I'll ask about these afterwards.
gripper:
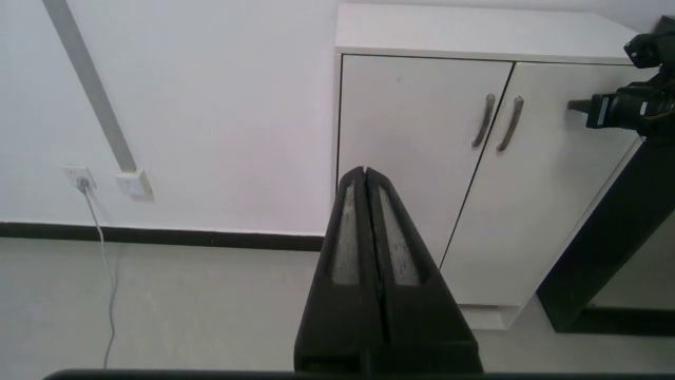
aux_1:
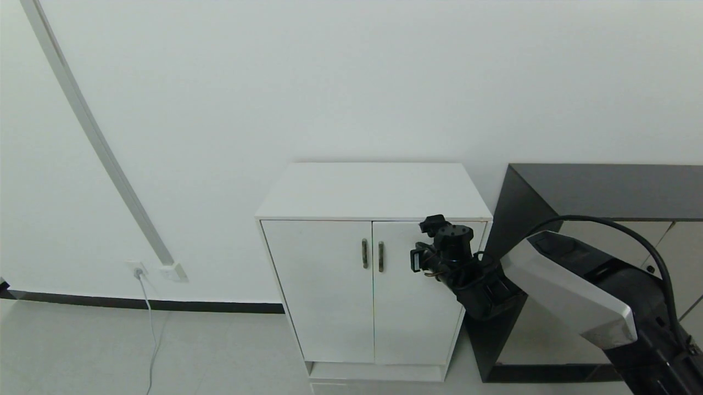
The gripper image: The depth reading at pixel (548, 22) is 54.8 cm.
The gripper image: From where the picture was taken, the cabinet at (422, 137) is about 50.2 cm away.
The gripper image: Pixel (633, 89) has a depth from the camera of 39.3 cm.
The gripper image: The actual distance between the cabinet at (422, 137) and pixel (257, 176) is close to 49.7 cm.
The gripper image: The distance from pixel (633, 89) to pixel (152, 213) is 105.3 cm.
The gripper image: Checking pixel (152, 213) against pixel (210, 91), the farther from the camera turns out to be pixel (152, 213).
